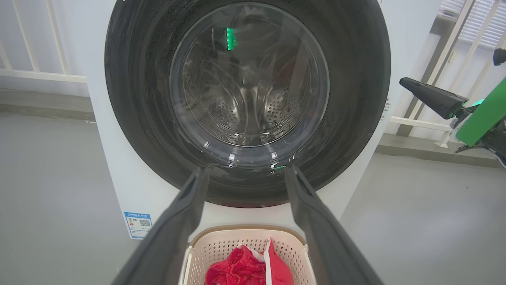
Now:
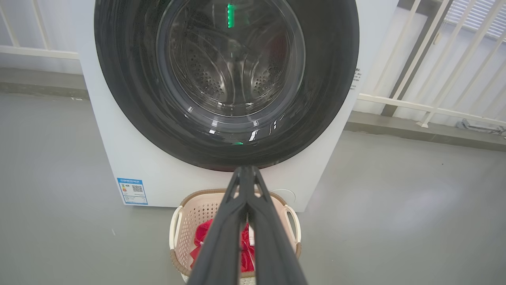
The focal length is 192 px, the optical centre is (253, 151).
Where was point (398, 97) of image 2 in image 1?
[415, 117]
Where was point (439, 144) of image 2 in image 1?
[460, 164]
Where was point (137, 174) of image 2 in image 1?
[145, 209]
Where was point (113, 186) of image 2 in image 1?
[119, 219]
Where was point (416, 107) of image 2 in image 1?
[434, 127]
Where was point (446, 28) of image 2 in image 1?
[461, 47]
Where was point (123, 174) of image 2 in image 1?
[130, 208]
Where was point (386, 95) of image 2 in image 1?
[401, 115]
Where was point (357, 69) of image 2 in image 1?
[387, 100]
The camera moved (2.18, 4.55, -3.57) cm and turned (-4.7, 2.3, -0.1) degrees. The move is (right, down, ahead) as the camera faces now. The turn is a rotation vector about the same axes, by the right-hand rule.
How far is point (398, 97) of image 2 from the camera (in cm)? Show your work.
Same point in image 1: (415, 117)
Lens distortion: too large to triangulate
Depth ≈ 136.2 cm
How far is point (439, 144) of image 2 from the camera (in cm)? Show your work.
Same point in image 1: (460, 164)
Lens distortion: too large to triangulate
Depth ≈ 152.0 cm
